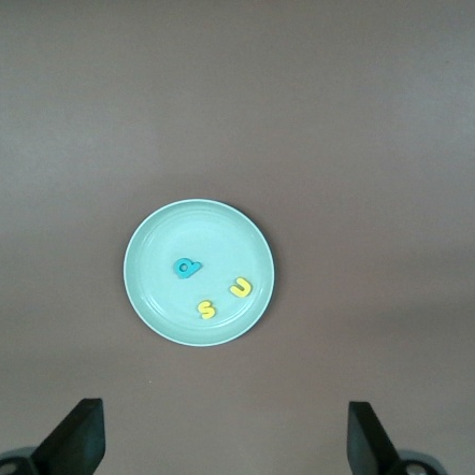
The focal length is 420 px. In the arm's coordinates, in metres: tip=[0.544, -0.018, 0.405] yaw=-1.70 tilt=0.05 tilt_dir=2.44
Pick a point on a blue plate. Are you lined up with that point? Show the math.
Blue plate: pixel (198, 263)
Where the gripper would land: (254, 257)
Offset right in the image ≈ -0.075 m
Offset up in the image ≈ -0.009 m
Image right, in the arm's axes = (cos(yaw), sin(yaw)) = (cos(-1.70), sin(-1.70)) = (-0.129, -0.992)
Image up, in the arm's axes = (-sin(yaw), cos(yaw)) = (0.992, -0.129)
Move = offset right × image right + offset up × image up = -0.075 × (-0.129, -0.992) + (-0.009) × (0.992, -0.129) = (0.001, 0.076) m
Target = tip + move = (0.544, -0.018) + (0.001, 0.076) = (0.545, 0.058) m
Distance to move = √(0.001² + 0.076²) = 0.076 m
Lined up (within 0.02 m)? 0.076 ≥ 0.02, so no
